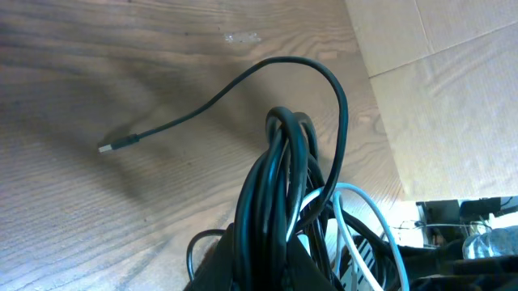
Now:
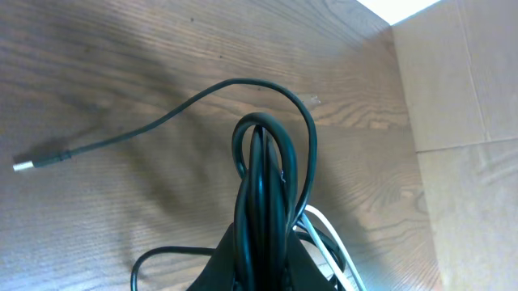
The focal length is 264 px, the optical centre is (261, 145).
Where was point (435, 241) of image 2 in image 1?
[395, 157]
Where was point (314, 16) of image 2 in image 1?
out of view
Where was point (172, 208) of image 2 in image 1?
[113, 178]
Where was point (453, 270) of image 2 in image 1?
[413, 179]
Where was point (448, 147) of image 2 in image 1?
[397, 66]
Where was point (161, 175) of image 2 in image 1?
[89, 146]
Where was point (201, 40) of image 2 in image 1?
out of view
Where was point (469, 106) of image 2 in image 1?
[411, 21]
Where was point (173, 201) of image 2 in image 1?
[112, 171]
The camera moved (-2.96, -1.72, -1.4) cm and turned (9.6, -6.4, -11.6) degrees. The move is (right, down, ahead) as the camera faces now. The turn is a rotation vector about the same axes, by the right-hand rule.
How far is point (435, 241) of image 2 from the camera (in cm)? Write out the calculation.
Match in image 1: (395, 157)
Lens distortion: small
Without the rotation = (395, 157) rotated by (-9.6, 6.4, 11.6) degrees = (429, 237)
Shift in x = 429 - 435 = -6 px, too small to triangulate
Estimated depth ≈ 76.8 cm
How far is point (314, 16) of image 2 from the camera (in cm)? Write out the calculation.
Match in image 1: out of view, so can't triangulate
Estimated depth ≈ 53.7 cm
